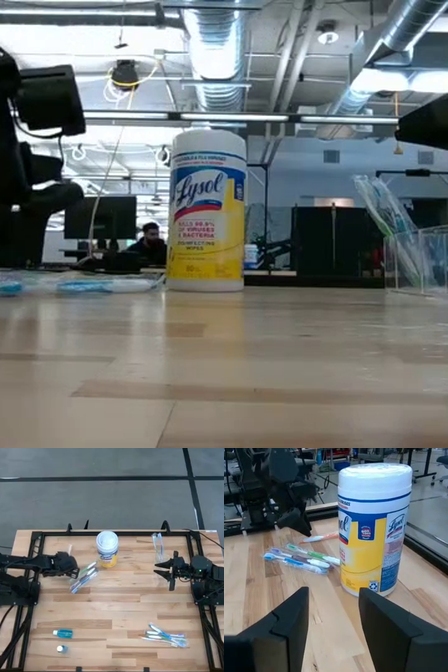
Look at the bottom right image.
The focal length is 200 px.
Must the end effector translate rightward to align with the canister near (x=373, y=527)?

yes

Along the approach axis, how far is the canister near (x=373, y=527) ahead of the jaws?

194 mm

